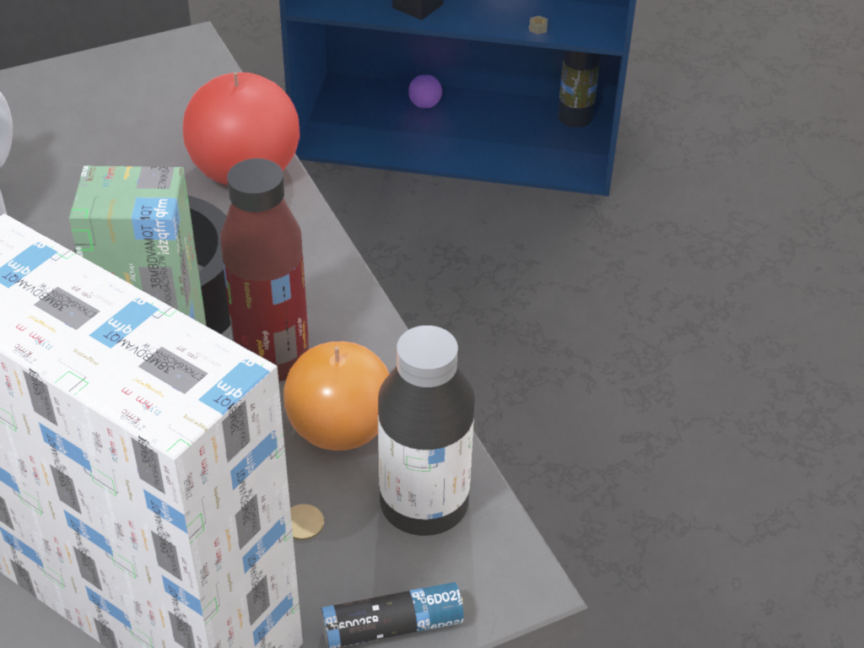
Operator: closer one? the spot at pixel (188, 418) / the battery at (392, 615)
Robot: spot at pixel (188, 418)
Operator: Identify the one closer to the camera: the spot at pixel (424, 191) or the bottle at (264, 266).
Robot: bottle at (264, 266)
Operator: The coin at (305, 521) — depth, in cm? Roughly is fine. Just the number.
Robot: 75
